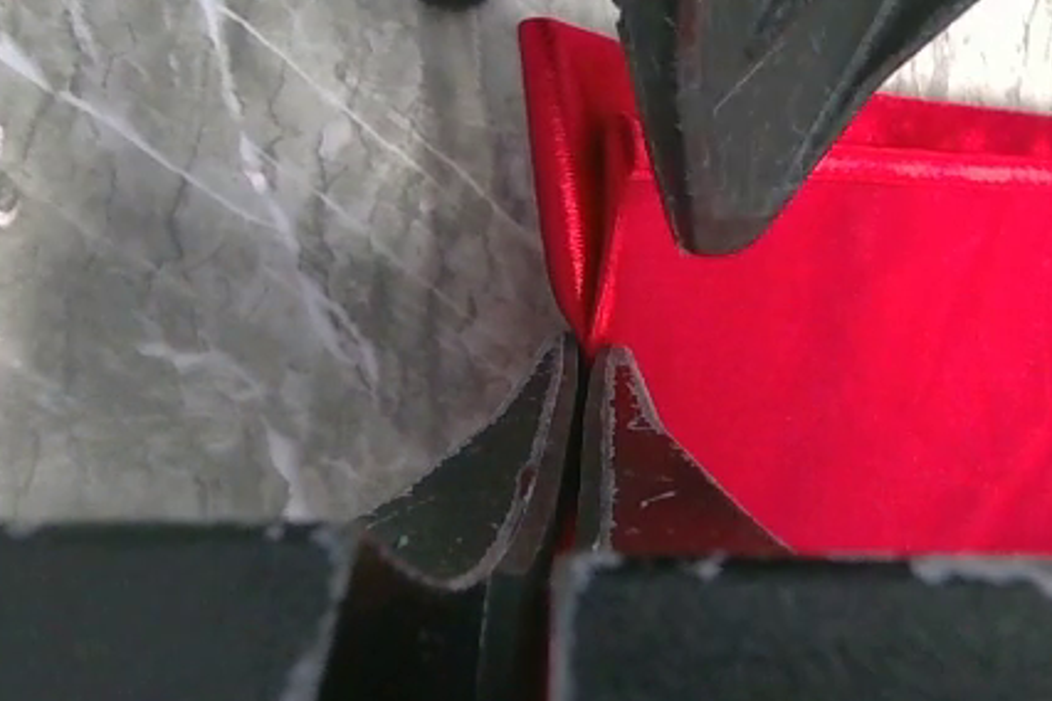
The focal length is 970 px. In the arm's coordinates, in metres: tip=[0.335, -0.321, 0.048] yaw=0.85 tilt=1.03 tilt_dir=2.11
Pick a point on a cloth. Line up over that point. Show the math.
Cloth: pixel (966, 349)
Spot straight below the gripper: (517, 361)
Error right in the image ≈ 0.111 m
Error up in the image ≈ 0.002 m
Image right, in the arm's axes = (cos(yaw), sin(yaw)) = (cos(0.85), sin(0.85)) = (0.660, 0.751)
Image up, in the arm's axes = (-sin(yaw), cos(yaw)) = (-0.751, 0.660)
Move = error right * image right + error up * image up = 0.111 * (0.660, 0.751) + 0.002 * (-0.751, 0.660) = (0.072, 0.085) m
Target = tip + move = (0.335, -0.321) + (0.072, 0.085) = (0.407, -0.236) m
Length of the move = sqrt(0.072^2 + 0.085^2) = 0.111 m
Lined up already (within 0.02 m)? 0.111 >= 0.02, so no
